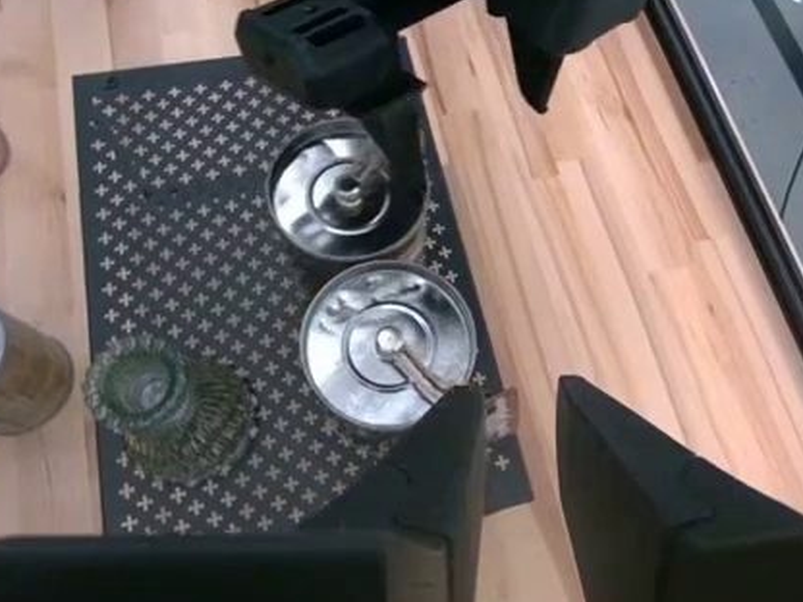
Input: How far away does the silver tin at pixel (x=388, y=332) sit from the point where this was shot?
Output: 10.7 inches
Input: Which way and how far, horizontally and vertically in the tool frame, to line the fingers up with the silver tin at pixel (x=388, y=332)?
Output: Left: 1.7 inches / down: 2.1 inches
